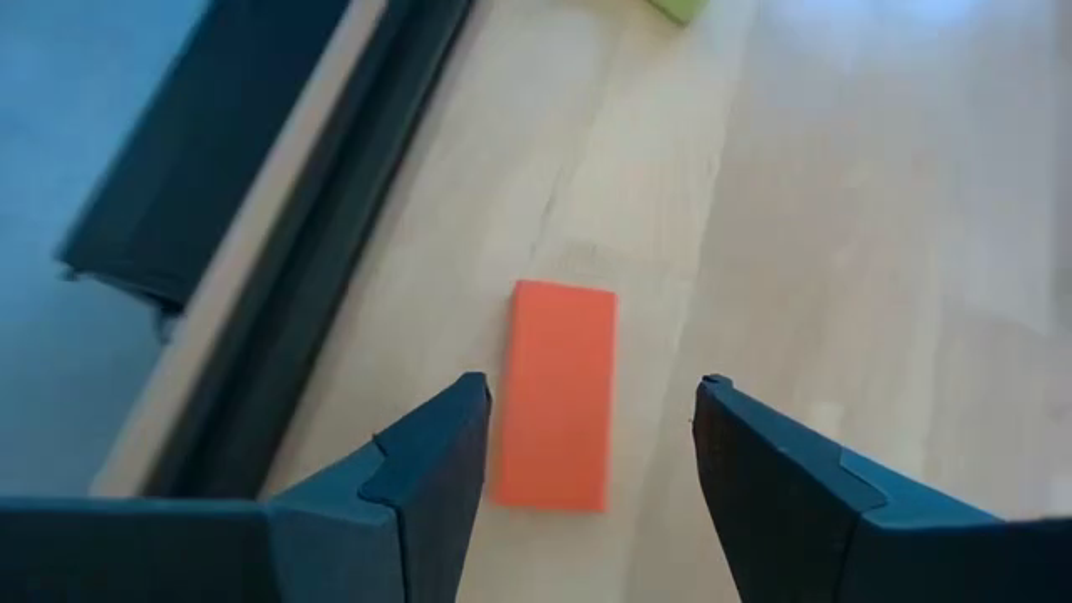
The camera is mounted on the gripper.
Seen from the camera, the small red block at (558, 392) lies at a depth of 5.9 in.
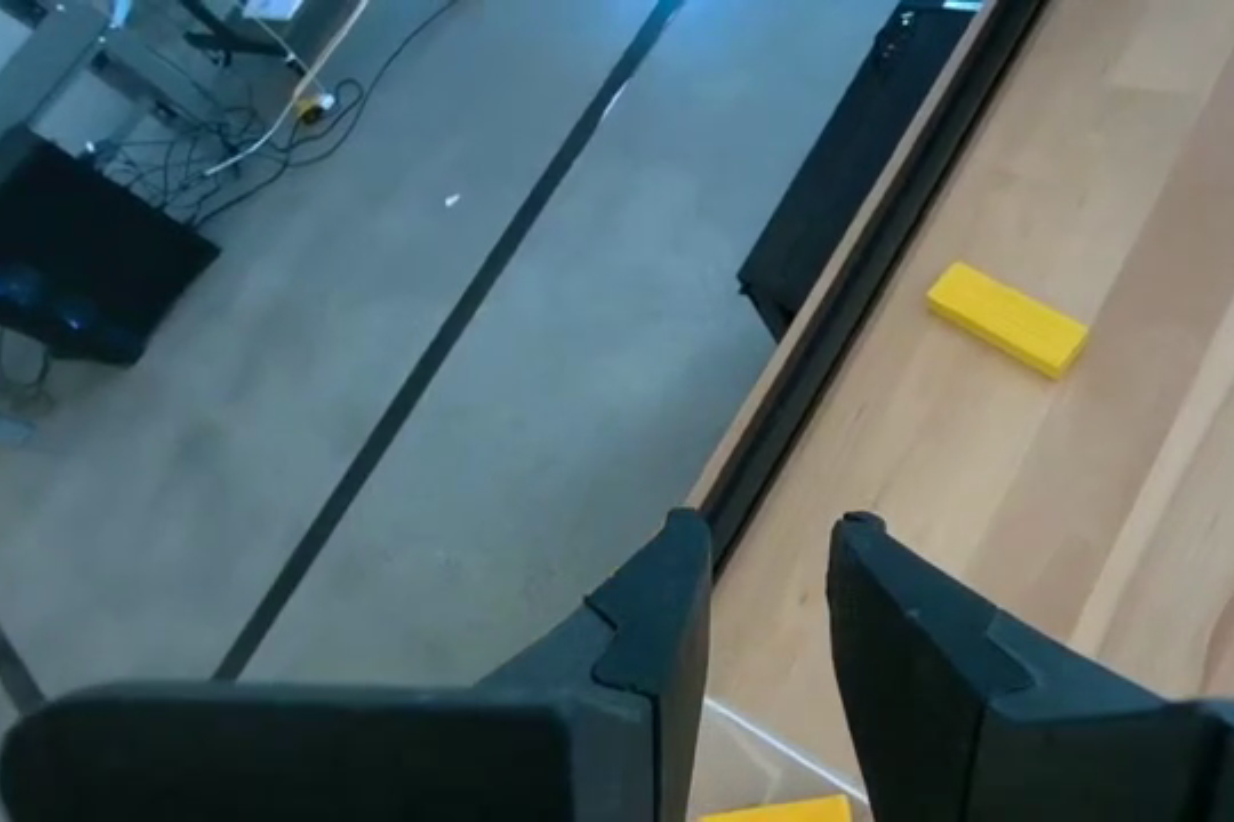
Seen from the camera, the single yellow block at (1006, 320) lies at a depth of 13.7 in.
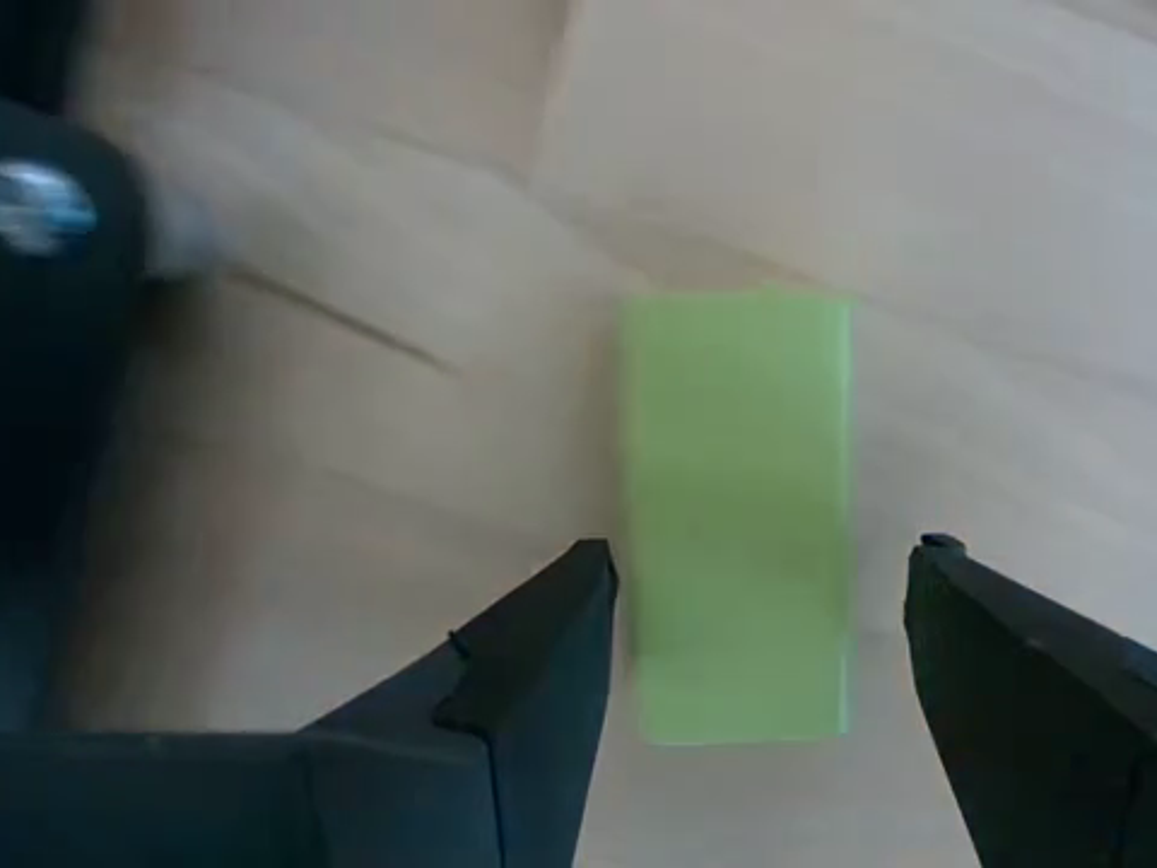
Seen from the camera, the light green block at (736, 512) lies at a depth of 4.1 in.
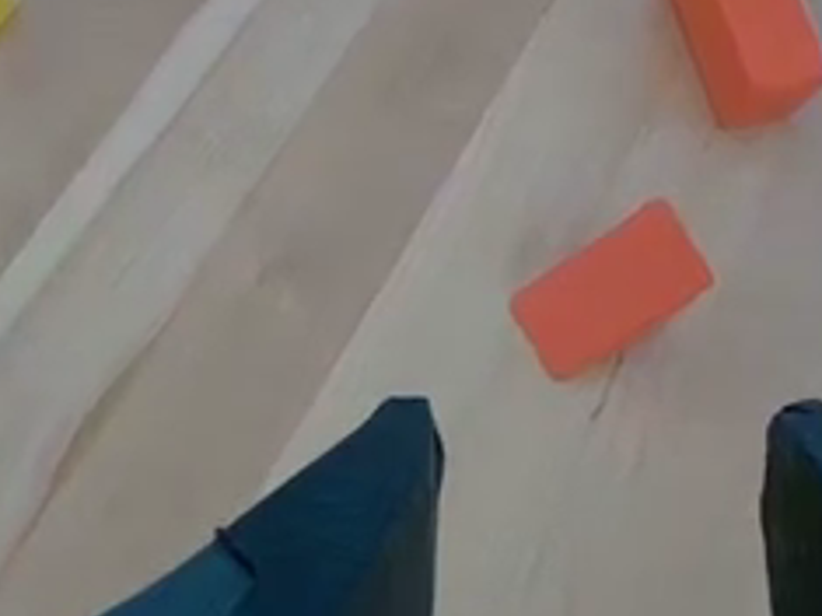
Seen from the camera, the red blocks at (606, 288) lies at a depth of 13.1 in.
